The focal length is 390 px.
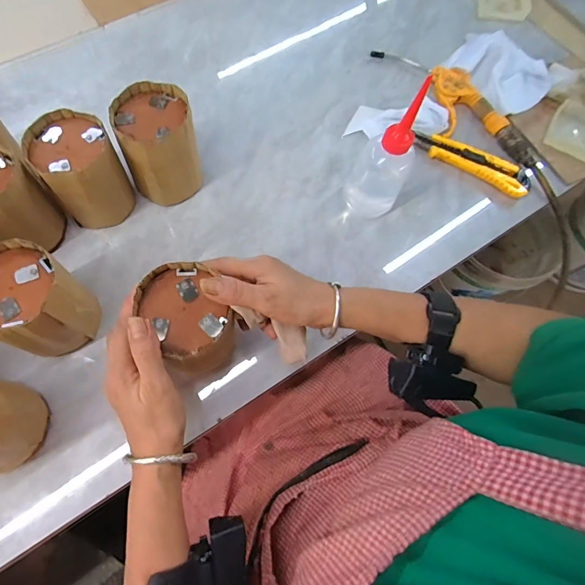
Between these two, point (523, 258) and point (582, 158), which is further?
point (523, 258)

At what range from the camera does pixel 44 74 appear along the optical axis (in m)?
0.522

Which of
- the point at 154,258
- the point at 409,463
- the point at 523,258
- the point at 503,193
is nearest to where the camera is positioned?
the point at 409,463

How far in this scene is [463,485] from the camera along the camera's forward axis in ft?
0.817

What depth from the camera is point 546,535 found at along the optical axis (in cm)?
20.7

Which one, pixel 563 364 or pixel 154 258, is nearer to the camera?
pixel 563 364

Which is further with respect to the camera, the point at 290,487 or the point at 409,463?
the point at 290,487

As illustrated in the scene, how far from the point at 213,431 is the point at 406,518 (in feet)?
1.304

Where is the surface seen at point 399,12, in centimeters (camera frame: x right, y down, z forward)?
(17.6, -47.0, 64.4)

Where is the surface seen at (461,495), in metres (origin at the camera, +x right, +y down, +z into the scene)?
(0.098, 0.119, 0.245)

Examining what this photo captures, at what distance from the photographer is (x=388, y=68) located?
23.39 inches

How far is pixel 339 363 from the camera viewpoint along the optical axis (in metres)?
0.513

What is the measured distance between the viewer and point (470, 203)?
1.699 ft

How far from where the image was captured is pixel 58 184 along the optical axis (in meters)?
0.359

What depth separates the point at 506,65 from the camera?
60.2 centimetres

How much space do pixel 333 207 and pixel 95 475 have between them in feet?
1.314

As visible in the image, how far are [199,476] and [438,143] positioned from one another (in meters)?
0.589

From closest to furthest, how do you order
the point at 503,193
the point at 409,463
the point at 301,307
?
the point at 409,463 → the point at 301,307 → the point at 503,193

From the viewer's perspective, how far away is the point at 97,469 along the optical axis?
14.48 inches

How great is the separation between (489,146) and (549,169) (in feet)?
0.265

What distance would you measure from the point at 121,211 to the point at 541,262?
47.25 inches

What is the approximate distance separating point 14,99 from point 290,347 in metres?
0.525

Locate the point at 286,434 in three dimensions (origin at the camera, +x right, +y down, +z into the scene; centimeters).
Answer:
(-1.0, 17.7, 49.2)
